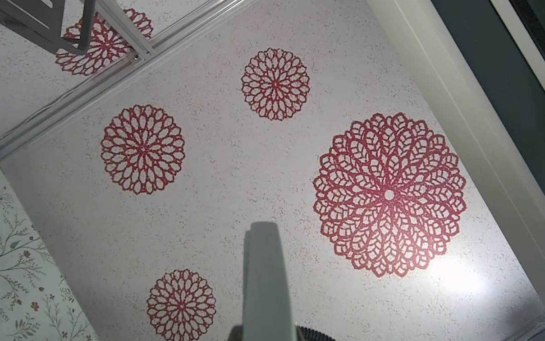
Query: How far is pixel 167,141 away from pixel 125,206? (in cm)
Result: The distance separating pixel 167,141 and pixel 125,206 is roughly 18.2 centimeters.
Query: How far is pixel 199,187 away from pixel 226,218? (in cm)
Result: The distance separating pixel 199,187 and pixel 226,218 is roughly 9.9 centimeters.
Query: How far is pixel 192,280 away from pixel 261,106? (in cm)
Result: The distance separating pixel 192,280 and pixel 261,106 is roughly 44.1 centimeters.
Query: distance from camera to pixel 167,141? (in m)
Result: Relative to the camera, pixel 167,141 sits at a depth of 0.750 meters.
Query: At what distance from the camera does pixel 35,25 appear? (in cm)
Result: Pixel 35,25 sits 36.6 centimeters from the camera.
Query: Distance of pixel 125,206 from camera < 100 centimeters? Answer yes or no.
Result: yes
